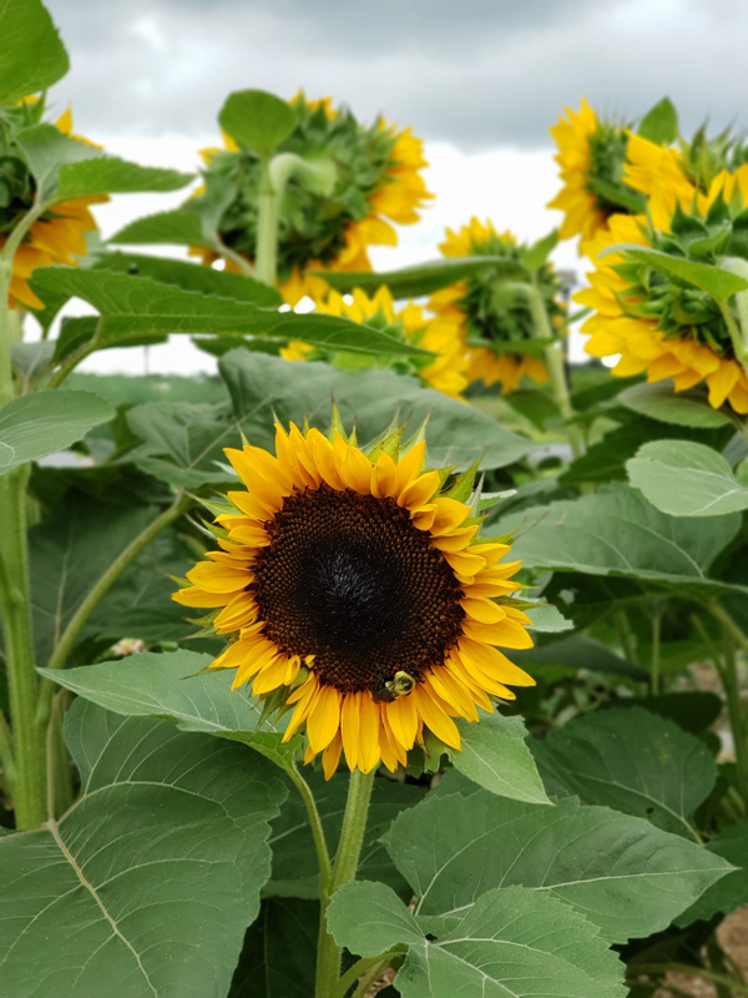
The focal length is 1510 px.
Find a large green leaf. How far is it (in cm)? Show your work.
Pixel: (206, 312)
Edge pixels: (41, 286), (426, 353)
Apparent size = sqrt((426 - 41)^2 + (353 - 286)^2) = 391 px
Real size: about 20.3 cm
Depth = focal length * real size / apparent size = 1510 * 20.3 / 391 = 78.4 cm
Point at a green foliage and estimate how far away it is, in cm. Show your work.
Pixel: (550, 860)
Edge pixels: (388, 837), (717, 880)
Apparent size = sqrt((717 - 388)^2 + (880 - 837)^2) = 332 px
Real size: about 14.8 cm
Depth = focal length * real size / apparent size = 1510 * 14.8 / 332 = 67.3 cm
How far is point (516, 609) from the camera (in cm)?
62.5
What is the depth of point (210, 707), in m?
0.668
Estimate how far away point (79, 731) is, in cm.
71.4
